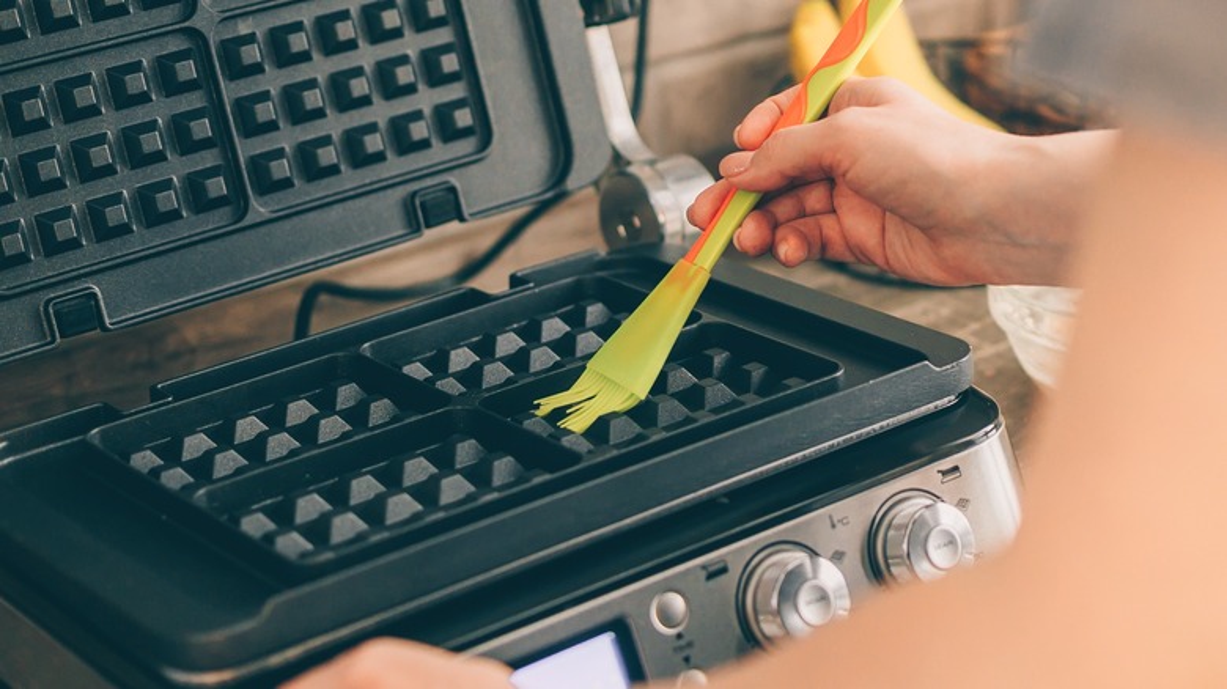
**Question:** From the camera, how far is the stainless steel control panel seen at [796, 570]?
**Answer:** 83.2 centimetres.

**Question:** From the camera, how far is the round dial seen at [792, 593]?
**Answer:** 82.9 centimetres.

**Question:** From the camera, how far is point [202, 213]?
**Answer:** 100.2 centimetres.

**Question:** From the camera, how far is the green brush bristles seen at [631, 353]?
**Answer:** 92.1 centimetres.

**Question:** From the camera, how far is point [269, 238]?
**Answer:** 101.4 centimetres.

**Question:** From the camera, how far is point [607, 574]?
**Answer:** 81.1 centimetres.

